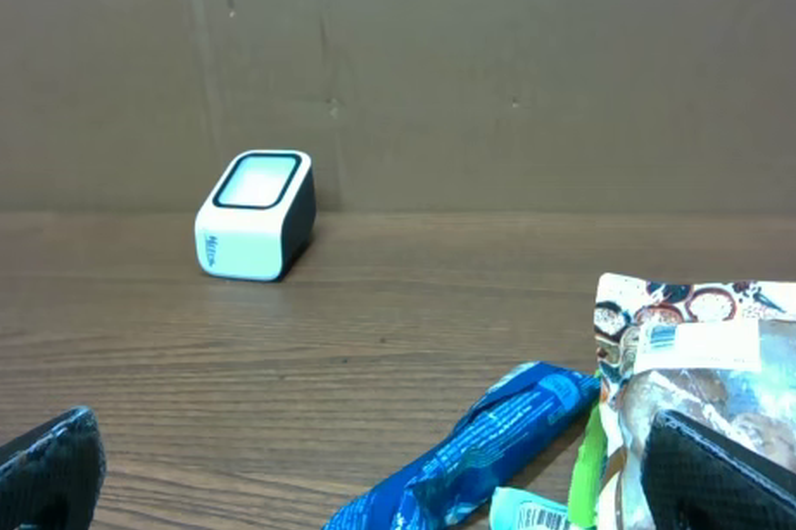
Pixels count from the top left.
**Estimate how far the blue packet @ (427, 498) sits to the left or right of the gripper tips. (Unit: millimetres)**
right 26

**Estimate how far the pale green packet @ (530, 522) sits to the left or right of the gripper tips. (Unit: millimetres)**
right 75

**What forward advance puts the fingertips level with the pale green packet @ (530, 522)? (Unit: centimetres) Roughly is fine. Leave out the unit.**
11

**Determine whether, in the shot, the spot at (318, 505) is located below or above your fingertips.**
below

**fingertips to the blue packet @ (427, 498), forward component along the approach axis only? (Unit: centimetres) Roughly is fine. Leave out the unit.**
11

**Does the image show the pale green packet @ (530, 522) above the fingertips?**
no

